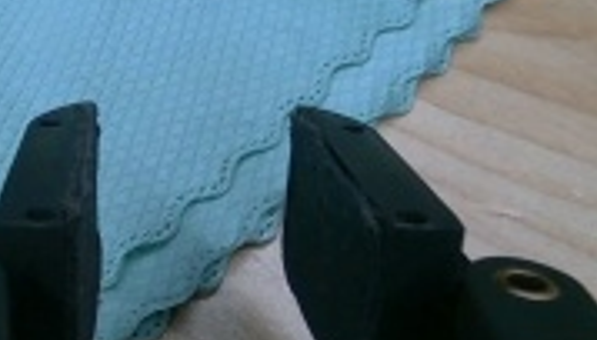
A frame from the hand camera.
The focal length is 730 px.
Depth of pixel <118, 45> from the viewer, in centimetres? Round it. 15 cm from the camera.
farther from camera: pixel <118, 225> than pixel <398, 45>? No
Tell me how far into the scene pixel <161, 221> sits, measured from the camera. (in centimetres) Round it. Looks like 13 cm.
